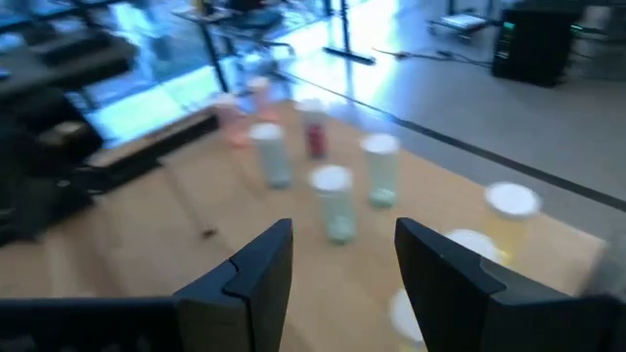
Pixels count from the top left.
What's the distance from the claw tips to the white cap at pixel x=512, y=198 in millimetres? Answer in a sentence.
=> Right now, the white cap at pixel x=512, y=198 is 121 millimeters from the gripper tips.
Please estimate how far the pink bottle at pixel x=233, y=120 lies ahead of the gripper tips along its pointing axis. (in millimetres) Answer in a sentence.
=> Projected onto the approach axis, the distance from the fingertips to the pink bottle at pixel x=233, y=120 comes to 271 millimeters.
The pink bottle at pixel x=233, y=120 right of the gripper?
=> No.
